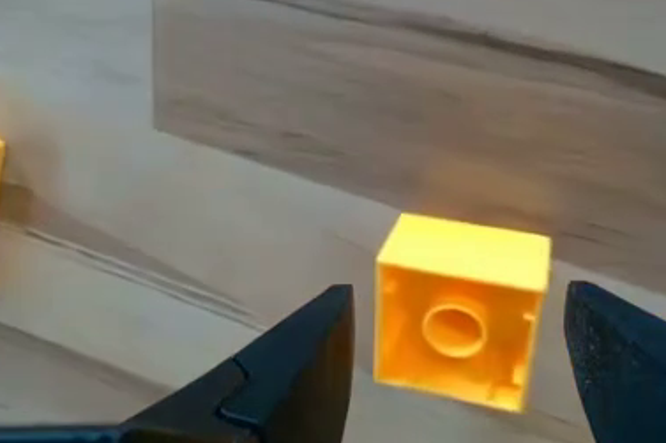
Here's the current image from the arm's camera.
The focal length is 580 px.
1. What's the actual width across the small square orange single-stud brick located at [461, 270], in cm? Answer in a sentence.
A gripper closing on the small square orange single-stud brick located at [461, 270] needs an opening of about 3.1 centimetres.
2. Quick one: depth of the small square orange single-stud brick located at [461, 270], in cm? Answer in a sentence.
The picture puts the small square orange single-stud brick located at [461, 270] at a depth of 10.9 centimetres.
